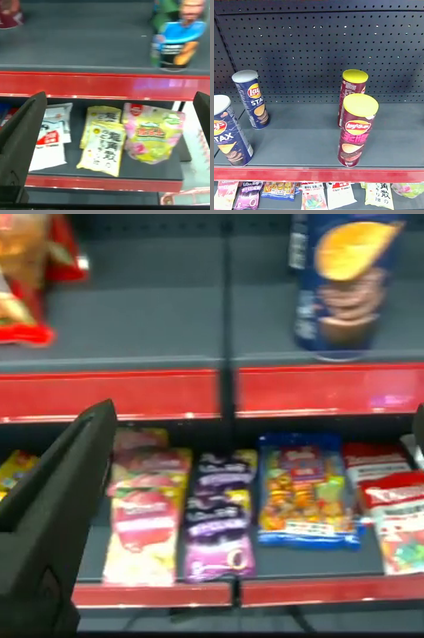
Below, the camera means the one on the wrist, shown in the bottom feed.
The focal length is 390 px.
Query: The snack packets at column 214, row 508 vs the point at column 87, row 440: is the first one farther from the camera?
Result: yep
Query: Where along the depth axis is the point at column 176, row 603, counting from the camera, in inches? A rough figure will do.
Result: about 24 inches
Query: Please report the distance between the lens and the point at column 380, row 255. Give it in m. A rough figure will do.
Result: about 0.24 metres
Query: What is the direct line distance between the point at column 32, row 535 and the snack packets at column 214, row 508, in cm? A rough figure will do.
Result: about 59 centimetres
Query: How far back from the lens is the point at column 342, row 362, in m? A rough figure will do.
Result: about 0.29 metres
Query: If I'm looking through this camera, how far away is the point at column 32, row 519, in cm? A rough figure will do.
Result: about 8 centimetres
